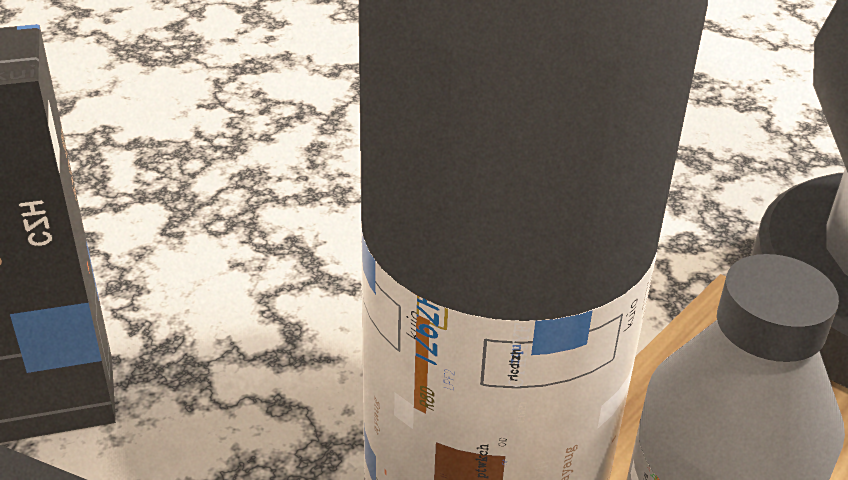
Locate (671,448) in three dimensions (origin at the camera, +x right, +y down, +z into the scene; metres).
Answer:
(0.072, 0.060, 0.311)

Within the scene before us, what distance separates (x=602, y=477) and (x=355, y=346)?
17.2 centimetres

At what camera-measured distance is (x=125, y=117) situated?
64.6 centimetres

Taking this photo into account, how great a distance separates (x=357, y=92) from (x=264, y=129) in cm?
7.0

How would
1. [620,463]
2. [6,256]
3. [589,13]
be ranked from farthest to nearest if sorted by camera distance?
[620,463] > [6,256] > [589,13]

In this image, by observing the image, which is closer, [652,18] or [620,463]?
[652,18]

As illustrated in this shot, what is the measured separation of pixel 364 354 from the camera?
0.34 meters

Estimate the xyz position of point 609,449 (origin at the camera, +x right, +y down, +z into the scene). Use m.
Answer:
(0.060, 0.068, 0.348)

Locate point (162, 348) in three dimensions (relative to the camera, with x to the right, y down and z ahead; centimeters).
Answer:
(-12.0, 5.0, 49.3)

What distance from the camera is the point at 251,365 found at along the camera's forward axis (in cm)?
48.6

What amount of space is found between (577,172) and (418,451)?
11.6 cm

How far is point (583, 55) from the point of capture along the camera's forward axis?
23.8 centimetres

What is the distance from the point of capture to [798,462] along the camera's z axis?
30.0 centimetres

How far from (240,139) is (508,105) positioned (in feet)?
1.33

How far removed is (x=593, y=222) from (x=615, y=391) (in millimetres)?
77

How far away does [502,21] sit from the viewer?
0.24m

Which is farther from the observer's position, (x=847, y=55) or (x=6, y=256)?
(x=847, y=55)

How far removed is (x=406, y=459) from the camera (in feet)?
1.11

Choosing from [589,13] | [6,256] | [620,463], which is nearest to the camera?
[589,13]

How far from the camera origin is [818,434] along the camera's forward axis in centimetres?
30.2

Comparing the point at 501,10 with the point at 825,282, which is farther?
the point at 825,282

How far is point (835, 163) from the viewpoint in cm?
62.7

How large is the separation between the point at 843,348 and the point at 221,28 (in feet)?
1.51
